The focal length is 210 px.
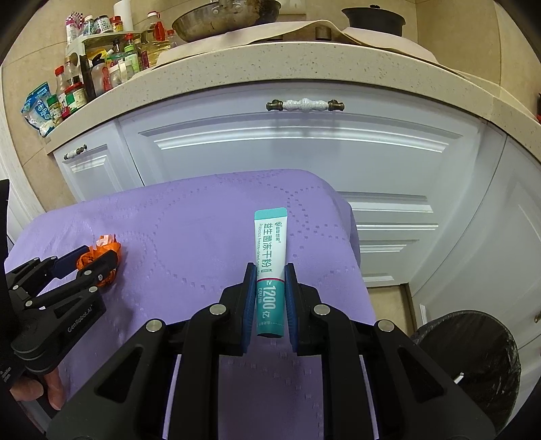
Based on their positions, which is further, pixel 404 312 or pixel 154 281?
pixel 404 312

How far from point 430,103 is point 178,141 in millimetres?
476

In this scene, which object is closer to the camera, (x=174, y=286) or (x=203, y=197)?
(x=174, y=286)

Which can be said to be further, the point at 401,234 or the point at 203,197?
the point at 401,234

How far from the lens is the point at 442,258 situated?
17.82 inches

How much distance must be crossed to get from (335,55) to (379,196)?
29.7 centimetres

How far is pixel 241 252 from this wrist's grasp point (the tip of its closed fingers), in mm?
56

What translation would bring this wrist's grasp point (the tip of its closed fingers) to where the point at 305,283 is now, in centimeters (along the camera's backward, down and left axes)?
(-2.2, 1.3, -2.5)

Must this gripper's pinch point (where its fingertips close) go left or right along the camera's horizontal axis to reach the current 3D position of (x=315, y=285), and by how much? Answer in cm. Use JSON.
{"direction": "right", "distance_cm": 3.2}

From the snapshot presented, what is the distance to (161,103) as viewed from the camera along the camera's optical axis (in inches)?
11.76

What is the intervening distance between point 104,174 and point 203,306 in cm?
50.8

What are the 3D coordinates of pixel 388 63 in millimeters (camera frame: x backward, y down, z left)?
(-207, -228, -172)

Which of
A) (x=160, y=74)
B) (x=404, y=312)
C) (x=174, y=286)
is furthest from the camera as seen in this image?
(x=404, y=312)

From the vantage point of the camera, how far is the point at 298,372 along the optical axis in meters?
0.101

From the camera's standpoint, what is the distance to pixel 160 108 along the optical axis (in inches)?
12.08

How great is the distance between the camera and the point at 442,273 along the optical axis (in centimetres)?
44.7

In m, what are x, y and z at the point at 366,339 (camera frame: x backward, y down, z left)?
(-0.063, 0.046, -0.036)

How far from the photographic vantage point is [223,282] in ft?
0.513

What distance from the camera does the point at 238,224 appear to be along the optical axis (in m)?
0.203

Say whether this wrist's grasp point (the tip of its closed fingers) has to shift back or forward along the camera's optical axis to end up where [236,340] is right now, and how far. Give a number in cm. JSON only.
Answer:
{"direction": "back", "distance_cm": 6.6}

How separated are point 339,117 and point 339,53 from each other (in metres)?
0.112

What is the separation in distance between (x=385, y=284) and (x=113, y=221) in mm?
797

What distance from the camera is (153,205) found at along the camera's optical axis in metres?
0.241

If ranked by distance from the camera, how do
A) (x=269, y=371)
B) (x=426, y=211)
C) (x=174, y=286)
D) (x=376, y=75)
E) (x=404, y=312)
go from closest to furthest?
(x=269, y=371) → (x=174, y=286) → (x=376, y=75) → (x=426, y=211) → (x=404, y=312)

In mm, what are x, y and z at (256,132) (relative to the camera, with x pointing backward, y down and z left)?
(-341, -150, 26)

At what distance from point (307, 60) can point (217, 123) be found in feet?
0.613

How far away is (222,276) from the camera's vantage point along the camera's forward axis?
0.526 ft
